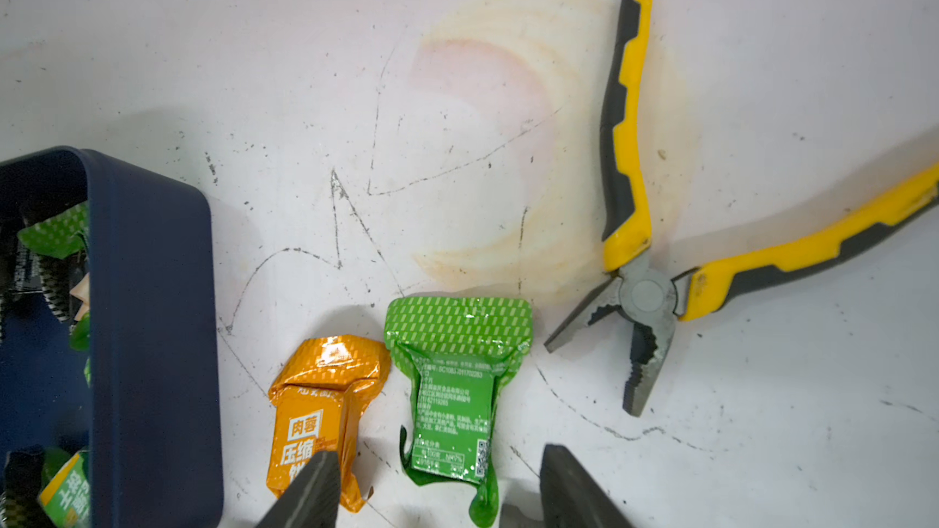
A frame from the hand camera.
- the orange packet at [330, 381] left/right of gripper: left
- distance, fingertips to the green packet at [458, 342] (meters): 0.076
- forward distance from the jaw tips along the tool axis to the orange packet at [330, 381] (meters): 0.067
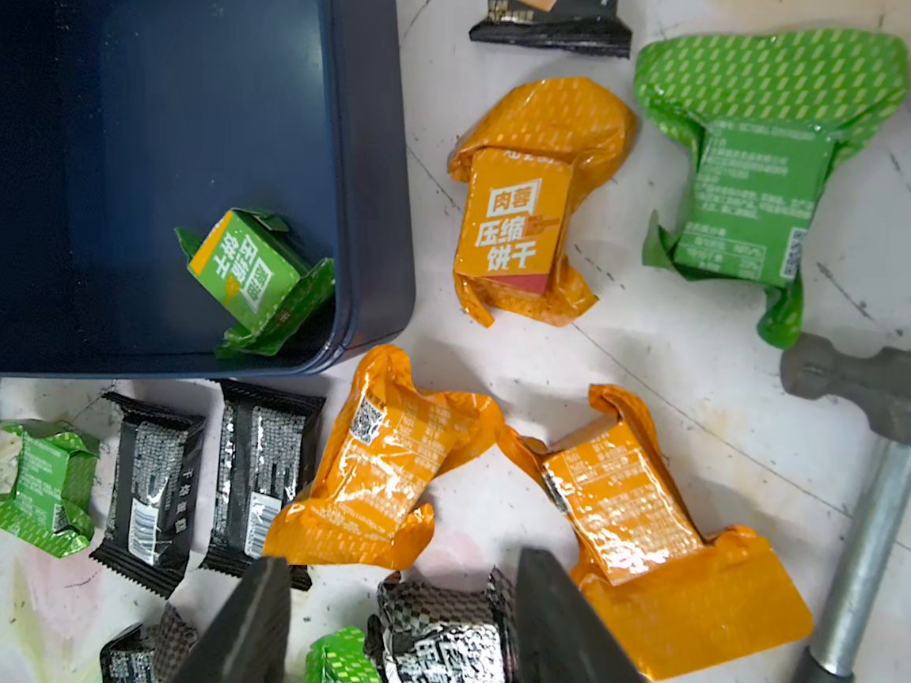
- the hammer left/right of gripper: right
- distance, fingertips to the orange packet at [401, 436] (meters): 0.088
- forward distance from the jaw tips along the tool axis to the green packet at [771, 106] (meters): 0.103
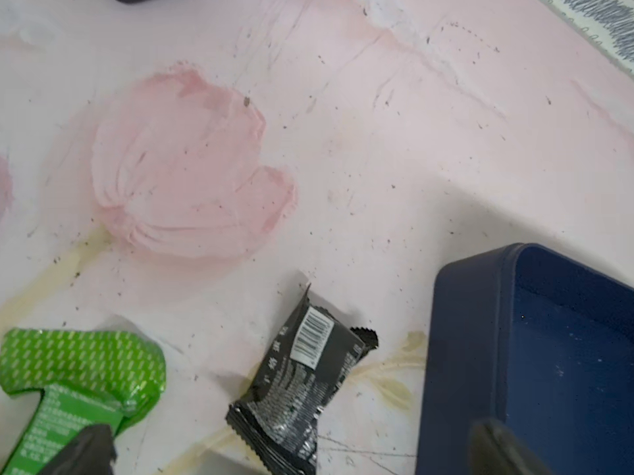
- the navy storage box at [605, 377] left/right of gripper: right
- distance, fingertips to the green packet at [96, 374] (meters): 0.132
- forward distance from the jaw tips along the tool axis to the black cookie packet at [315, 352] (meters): 0.096
